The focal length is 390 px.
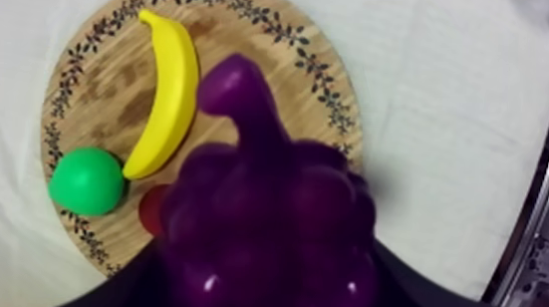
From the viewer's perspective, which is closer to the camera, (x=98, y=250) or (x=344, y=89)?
(x=344, y=89)

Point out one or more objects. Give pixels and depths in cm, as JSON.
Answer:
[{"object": "round green fruit", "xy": [86, 181], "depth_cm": 30.9}, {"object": "banana", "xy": [165, 95], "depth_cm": 31.4}]

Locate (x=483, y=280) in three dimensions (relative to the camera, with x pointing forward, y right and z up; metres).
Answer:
(0.331, 0.212, -0.125)

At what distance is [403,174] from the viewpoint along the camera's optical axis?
0.33 metres

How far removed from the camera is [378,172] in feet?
1.09

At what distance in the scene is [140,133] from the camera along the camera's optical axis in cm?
35.7

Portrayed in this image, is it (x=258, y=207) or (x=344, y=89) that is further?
(x=344, y=89)

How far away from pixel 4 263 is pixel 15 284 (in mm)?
31

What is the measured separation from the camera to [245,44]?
1.088 ft

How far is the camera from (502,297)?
32.7cm

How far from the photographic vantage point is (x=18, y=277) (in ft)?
1.30

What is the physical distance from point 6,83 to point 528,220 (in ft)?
1.95

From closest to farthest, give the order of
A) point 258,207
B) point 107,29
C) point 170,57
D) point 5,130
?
point 258,207 → point 170,57 → point 107,29 → point 5,130

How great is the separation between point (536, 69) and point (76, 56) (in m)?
0.46

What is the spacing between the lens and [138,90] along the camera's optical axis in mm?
353

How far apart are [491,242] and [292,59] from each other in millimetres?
259

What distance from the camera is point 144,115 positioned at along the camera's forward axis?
354mm

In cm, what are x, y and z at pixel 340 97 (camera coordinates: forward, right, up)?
(32.2, 5.6, 4.8)
